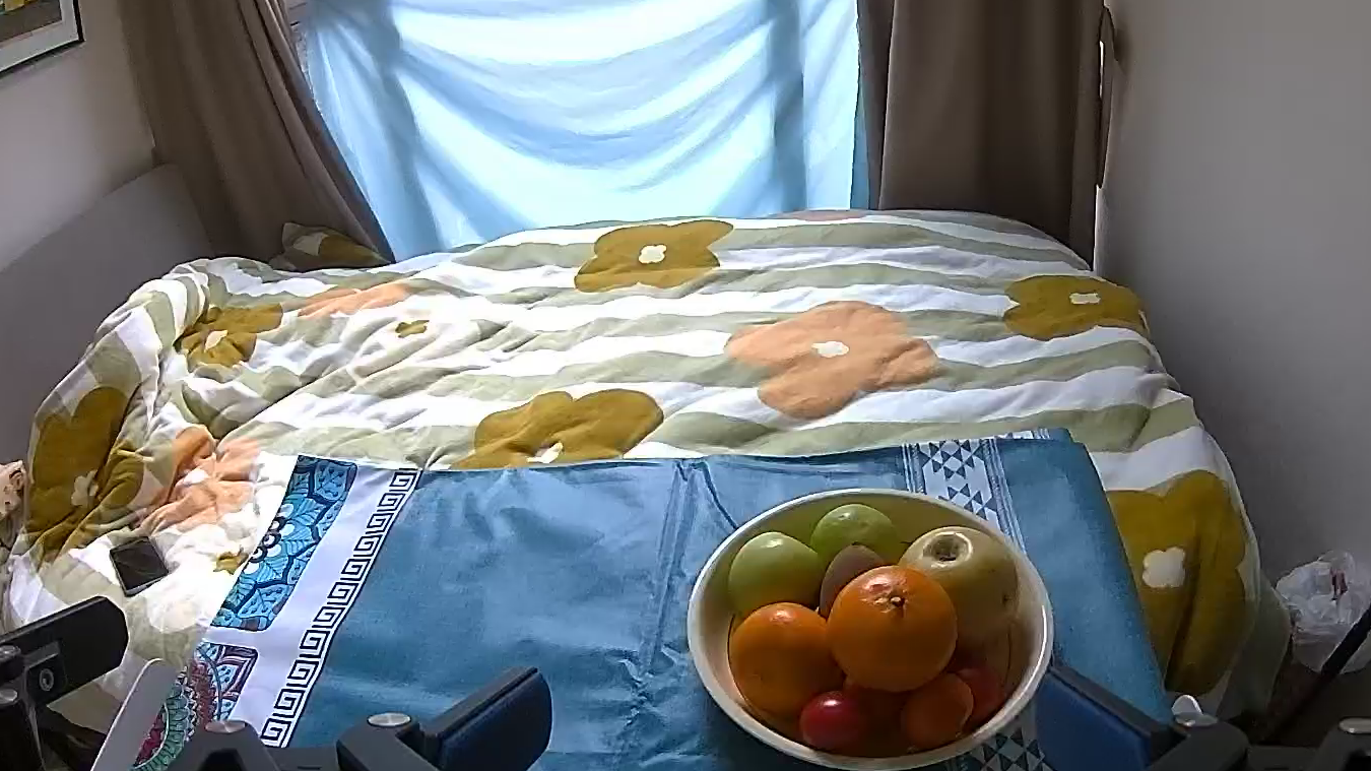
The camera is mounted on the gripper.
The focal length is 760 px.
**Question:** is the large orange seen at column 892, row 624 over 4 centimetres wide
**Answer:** Yes

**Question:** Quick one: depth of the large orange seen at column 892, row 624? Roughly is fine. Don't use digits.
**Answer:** Thirty-five centimetres

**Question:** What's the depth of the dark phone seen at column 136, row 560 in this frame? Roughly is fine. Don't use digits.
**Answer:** Seventy-nine centimetres

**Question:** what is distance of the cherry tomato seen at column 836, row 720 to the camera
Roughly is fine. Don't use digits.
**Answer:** Thirty-five centimetres

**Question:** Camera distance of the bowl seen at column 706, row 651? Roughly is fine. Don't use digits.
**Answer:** Forty centimetres

